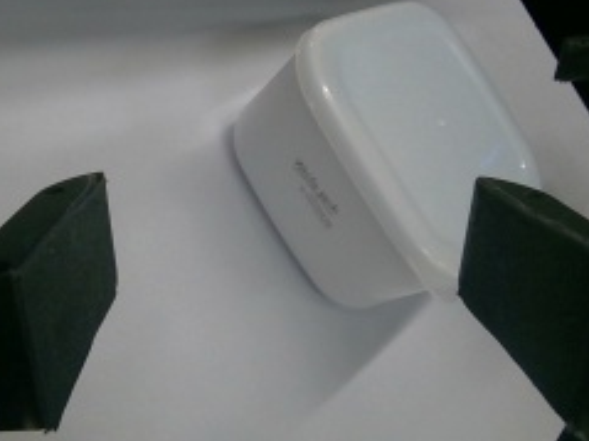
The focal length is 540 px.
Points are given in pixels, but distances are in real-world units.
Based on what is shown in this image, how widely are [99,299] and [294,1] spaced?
0.861 feet

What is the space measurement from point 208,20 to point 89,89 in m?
0.083

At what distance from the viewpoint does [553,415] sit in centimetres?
31.0

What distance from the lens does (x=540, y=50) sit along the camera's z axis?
53.3 cm

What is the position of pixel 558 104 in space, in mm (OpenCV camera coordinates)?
(239, -105, 505)

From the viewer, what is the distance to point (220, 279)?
0.681 feet

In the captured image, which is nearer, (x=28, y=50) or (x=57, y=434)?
(x=57, y=434)

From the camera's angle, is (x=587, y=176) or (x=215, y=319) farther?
(x=587, y=176)

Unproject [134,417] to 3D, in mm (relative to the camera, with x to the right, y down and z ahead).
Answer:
(-51, 63, 166)

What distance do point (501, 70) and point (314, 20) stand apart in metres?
0.210

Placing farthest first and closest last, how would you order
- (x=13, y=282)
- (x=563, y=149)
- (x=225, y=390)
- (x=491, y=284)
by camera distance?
(x=563, y=149) → (x=225, y=390) → (x=491, y=284) → (x=13, y=282)

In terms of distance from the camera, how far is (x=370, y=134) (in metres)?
0.192

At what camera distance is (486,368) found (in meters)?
0.289

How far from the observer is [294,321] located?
222mm

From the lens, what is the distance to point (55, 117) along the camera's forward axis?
19.0cm

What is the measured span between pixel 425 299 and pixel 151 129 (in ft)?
0.527

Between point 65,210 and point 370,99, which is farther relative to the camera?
point 370,99

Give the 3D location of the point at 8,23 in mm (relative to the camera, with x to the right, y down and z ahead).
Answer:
(-107, -74, 193)

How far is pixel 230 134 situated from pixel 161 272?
0.078m

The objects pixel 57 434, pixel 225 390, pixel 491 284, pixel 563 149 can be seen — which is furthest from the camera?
pixel 563 149

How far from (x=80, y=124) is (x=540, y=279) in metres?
0.167

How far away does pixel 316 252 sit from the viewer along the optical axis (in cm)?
22.0

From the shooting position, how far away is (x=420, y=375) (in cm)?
25.6
